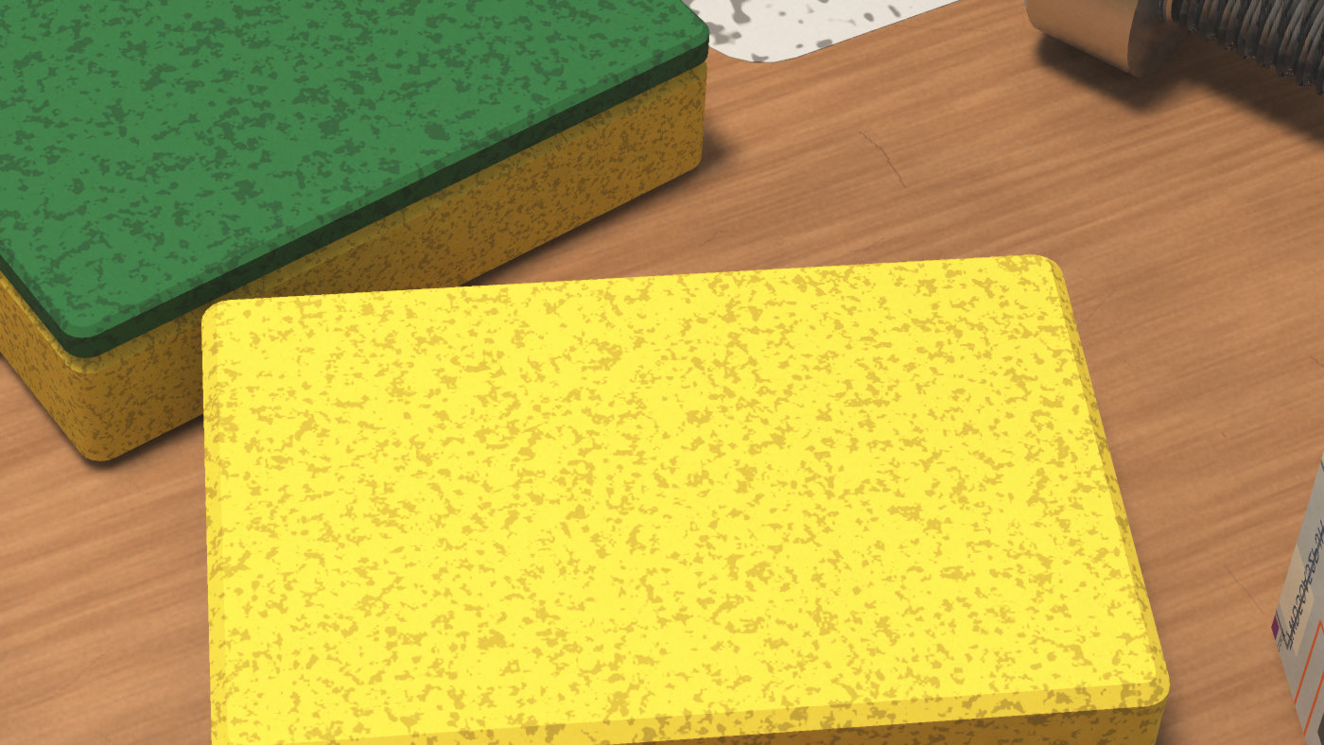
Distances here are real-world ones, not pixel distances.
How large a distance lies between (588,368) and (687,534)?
0.030 m

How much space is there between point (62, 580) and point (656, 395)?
8.4 centimetres

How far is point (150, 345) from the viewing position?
42.7 centimetres

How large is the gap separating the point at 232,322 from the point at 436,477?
3.7cm

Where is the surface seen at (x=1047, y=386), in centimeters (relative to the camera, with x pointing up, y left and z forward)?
(-0.2, -5.0, 41.5)

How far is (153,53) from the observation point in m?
0.453

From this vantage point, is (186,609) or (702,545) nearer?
(702,545)

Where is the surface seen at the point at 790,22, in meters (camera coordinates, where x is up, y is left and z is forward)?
(0.055, -0.020, 0.503)

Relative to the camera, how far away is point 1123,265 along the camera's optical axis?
0.472 metres

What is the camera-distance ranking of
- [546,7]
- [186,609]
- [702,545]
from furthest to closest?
[546,7], [186,609], [702,545]

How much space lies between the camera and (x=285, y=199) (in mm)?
435

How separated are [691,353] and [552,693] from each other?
0.186 feet

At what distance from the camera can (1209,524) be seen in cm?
44.0

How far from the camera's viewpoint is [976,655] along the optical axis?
0.386 metres

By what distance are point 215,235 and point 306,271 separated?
1.4 centimetres

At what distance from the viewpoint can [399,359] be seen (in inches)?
16.27

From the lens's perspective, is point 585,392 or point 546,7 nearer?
point 585,392

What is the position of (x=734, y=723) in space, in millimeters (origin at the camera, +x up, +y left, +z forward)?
(-41, -9, 379)

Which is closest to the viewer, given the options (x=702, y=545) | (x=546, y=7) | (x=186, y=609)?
(x=702, y=545)

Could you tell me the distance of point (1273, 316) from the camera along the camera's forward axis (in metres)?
0.466

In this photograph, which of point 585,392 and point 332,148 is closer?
point 585,392

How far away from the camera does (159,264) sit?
426mm

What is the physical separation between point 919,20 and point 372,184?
10.9 cm
